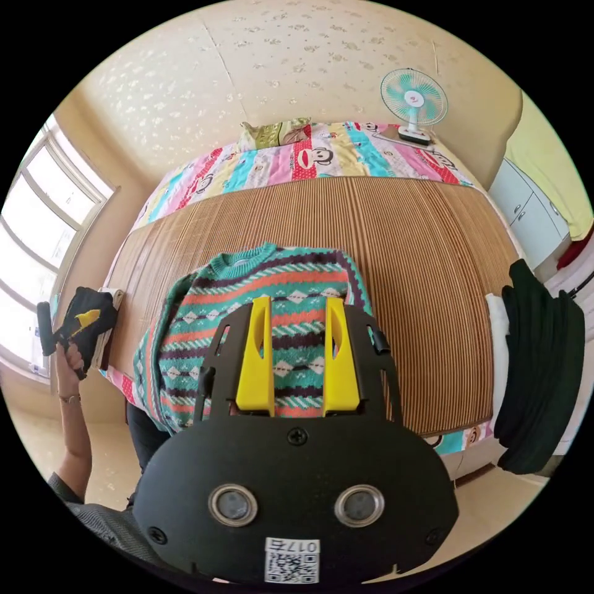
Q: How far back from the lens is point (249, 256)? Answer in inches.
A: 16.1 inches
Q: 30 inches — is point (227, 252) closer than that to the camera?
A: yes
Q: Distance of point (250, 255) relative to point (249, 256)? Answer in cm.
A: 0.4 centimeters
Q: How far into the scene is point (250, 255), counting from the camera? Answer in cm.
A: 40.9 centimeters
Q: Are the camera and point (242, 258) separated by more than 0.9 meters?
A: no
